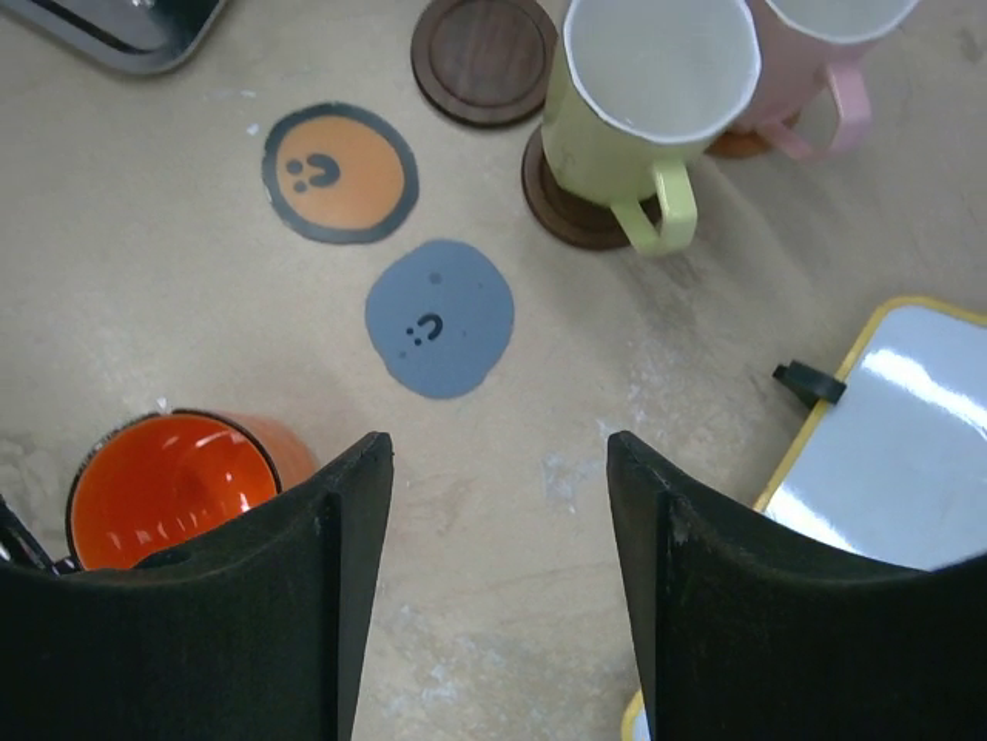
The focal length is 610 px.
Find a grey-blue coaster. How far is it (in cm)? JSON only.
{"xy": [440, 307], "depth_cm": 35.0}
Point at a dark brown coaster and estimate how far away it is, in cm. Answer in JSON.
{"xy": [583, 224], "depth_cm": 35.4}
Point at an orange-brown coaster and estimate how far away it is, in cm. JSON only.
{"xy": [341, 170], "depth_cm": 35.2}
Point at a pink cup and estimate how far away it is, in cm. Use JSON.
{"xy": [818, 42], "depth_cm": 25.5}
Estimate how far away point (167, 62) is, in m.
0.339
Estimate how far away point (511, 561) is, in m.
0.345
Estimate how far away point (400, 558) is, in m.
0.340
